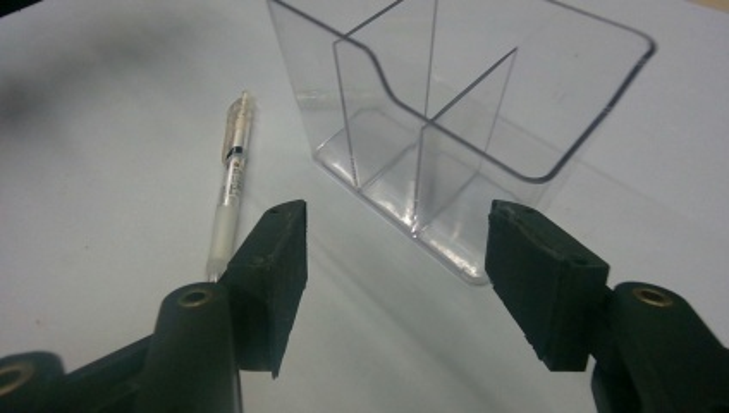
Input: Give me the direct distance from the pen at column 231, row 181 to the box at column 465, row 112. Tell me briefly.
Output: roughly 15.4 centimetres
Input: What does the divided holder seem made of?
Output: It seems to be made of clear plastic.
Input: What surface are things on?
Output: They are on a plain, pale, flat surface, likely a tabletop.
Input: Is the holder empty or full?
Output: Empty
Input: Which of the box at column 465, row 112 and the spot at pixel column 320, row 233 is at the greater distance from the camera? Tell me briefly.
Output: The box at column 465, row 112, I'd say.
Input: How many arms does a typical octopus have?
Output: Eight arms
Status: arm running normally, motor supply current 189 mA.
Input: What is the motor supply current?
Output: 189 mA
